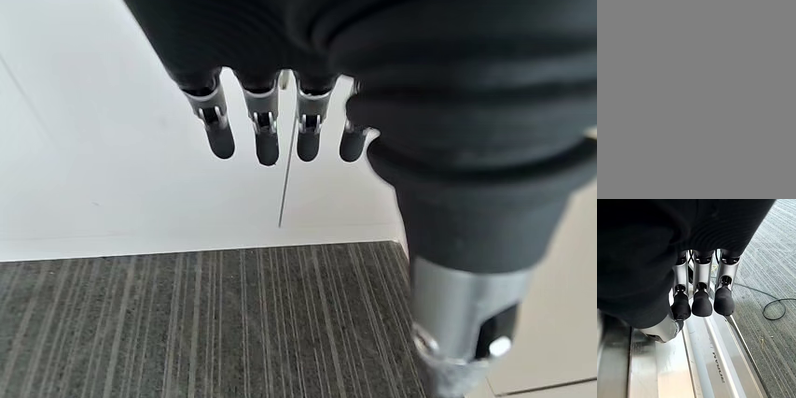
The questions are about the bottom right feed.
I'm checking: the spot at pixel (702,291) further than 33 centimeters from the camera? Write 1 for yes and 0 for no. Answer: 0
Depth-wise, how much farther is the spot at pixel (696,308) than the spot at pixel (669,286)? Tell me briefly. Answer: Around 5.6 centimeters, I think.
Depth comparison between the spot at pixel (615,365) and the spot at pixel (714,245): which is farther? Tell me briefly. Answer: Looks like the spot at pixel (615,365).
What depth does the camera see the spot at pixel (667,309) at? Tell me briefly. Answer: The spot at pixel (667,309) sits about 8.6 centimeters away.
